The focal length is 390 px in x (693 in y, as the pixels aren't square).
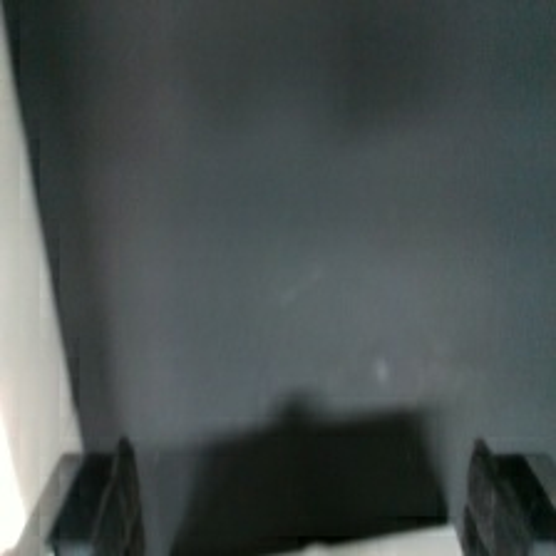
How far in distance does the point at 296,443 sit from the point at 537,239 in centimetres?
8.6

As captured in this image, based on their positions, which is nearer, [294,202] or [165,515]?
[294,202]

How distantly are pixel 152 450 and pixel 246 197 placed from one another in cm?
6.1

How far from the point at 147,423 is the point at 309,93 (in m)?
0.080

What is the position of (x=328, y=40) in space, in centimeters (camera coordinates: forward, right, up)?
(10.3, 1.2, 3.4)

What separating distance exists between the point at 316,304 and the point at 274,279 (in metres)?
0.014

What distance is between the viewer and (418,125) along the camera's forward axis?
0.111 metres

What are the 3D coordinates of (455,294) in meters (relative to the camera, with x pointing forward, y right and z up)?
(0.126, 0.056, -0.004)

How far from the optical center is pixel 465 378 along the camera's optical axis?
0.445ft

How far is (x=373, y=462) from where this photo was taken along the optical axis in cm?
14.3

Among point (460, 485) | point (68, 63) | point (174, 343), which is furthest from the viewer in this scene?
point (460, 485)

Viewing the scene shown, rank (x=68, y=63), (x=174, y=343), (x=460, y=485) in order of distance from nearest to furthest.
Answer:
(x=68, y=63) → (x=174, y=343) → (x=460, y=485)

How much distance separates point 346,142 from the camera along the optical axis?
0.111 metres

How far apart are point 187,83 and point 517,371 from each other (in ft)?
0.397

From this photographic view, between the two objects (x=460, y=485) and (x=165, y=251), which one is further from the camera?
(x=460, y=485)

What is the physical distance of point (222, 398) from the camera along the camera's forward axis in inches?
5.15

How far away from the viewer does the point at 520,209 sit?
12.0cm

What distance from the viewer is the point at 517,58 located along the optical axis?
108mm

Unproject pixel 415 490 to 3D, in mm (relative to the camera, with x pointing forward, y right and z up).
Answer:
(148, 50, -46)

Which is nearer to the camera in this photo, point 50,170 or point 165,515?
point 50,170

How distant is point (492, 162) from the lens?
115 mm

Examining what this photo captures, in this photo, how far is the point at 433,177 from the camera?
11.5 cm

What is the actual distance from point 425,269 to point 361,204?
2.5 centimetres
